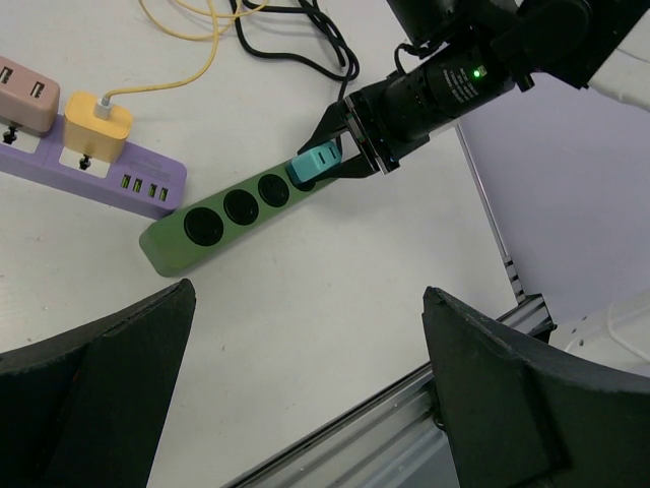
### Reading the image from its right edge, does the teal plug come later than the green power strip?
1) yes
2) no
2

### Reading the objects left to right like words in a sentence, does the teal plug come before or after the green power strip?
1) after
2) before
1

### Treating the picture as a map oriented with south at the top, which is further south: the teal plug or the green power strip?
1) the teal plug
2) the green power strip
1

